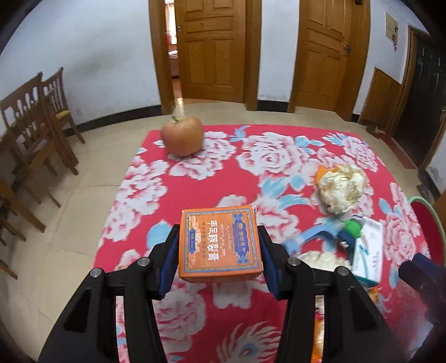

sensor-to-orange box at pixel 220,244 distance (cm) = 9.3
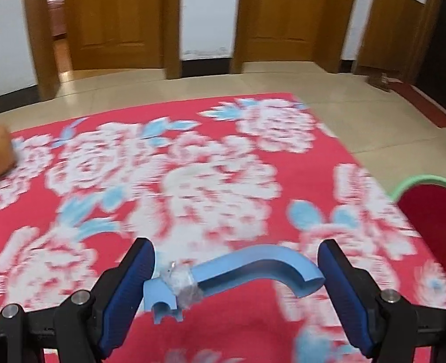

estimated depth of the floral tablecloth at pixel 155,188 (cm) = 26.1
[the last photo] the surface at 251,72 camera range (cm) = 185.8
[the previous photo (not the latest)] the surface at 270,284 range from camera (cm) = 7.3
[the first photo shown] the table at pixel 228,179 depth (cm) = 24.1
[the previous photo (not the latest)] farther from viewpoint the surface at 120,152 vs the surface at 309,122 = surface at 309,122
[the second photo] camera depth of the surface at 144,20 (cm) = 155.8
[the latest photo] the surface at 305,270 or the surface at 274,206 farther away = surface at 274,206
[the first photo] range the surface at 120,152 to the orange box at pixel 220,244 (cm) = 146.6
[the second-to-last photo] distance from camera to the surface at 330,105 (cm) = 179.5
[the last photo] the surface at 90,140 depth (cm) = 31.1
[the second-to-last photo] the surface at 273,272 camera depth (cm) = 7.0
